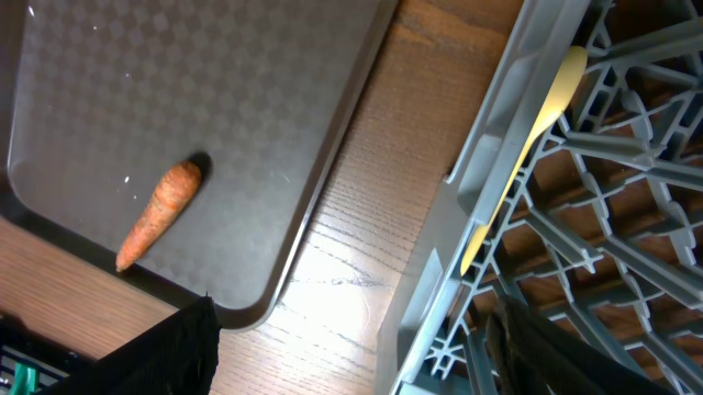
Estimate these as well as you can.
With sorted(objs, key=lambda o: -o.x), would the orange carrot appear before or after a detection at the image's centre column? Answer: After.
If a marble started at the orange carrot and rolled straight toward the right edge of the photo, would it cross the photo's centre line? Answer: Yes.
